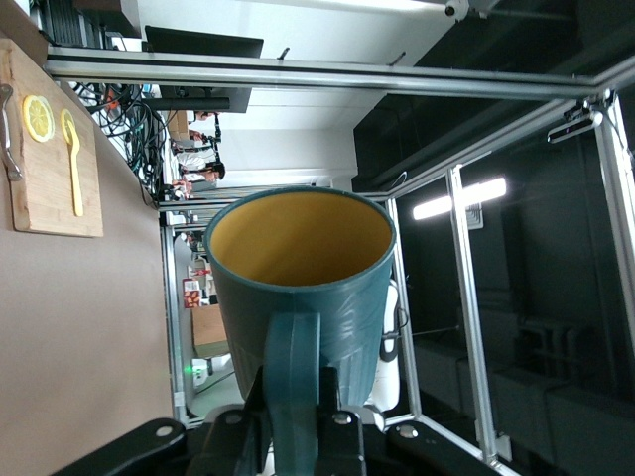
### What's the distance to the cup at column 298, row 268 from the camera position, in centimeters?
Its depth is about 19.3 centimeters.

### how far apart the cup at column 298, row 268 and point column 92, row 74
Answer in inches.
The distance is about 23.9 inches.

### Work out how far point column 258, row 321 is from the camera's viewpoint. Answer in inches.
Approximately 5.3 inches.

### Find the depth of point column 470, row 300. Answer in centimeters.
Around 145.5 centimeters.

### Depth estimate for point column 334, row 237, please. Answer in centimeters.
Point column 334, row 237 sits about 18.4 centimeters away.

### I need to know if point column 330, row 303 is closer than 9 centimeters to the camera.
no

